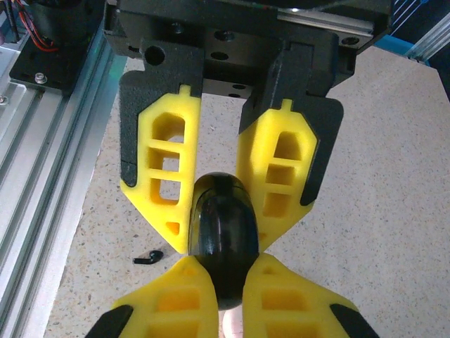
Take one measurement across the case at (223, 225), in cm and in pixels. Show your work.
True size ≈ 4.6 cm
Endpoints: (223, 172), (223, 309)
Apparent size = 309 - 172 = 137 px
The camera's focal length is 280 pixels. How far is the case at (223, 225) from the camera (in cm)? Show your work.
Distance = focal length × true size / apparent size = 280 × 4.6 / 137 = 9.4 cm
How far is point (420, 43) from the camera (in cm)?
71.7
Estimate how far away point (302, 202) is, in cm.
10.2
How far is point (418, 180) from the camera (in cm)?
49.5
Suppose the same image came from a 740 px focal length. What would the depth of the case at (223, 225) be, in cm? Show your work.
Distance = focal length × true size / apparent size = 740 × 4.6 / 137 = 24.8 cm
